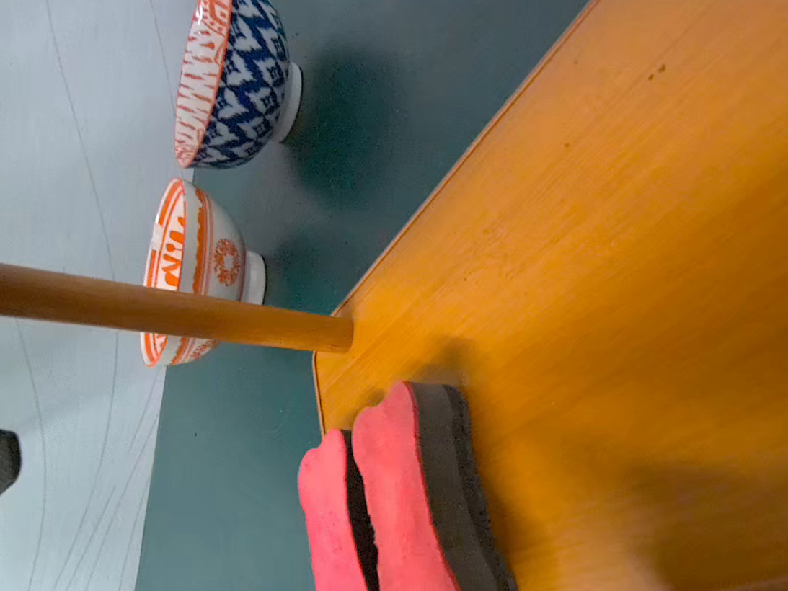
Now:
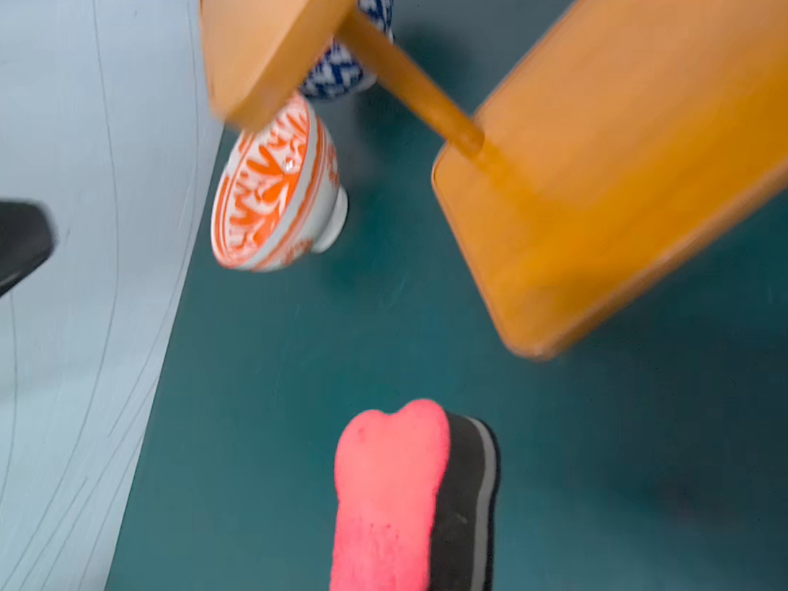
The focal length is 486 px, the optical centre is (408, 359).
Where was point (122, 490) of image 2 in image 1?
[147, 493]
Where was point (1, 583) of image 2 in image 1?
[56, 575]
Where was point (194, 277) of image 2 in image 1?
hidden
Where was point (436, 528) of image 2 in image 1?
moved
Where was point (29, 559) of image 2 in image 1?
[75, 555]
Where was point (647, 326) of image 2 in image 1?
hidden
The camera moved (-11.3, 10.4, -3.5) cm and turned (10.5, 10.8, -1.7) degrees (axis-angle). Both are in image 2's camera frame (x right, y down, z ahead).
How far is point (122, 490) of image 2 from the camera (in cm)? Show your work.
Same point in image 1: (147, 493)
Lens distortion: small, but non-square pixels can throw off triangulation
Depth by eye ≈ 49.9 cm
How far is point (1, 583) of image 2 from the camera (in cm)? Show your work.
Same point in image 1: (56, 575)
Lens distortion: small, but non-square pixels can throw off triangulation
Depth by eye ≈ 43.3 cm
